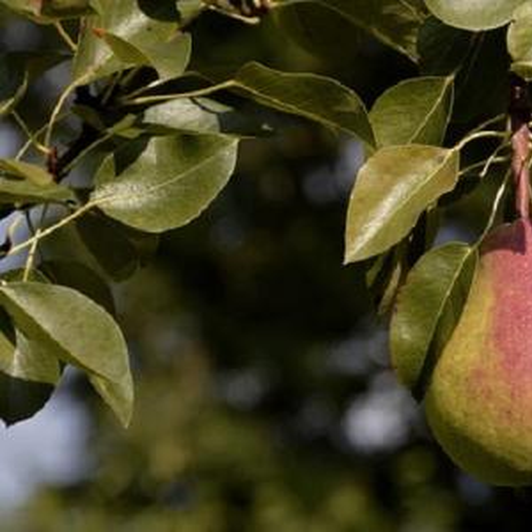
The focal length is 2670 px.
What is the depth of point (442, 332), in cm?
93.7
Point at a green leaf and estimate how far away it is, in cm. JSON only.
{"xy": [164, 179], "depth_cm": 95.8}
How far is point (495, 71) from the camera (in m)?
0.98
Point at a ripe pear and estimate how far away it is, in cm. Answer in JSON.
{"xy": [527, 367], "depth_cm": 92.7}
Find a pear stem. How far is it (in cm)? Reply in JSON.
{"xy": [520, 142], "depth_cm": 96.6}
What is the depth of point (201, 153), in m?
0.96
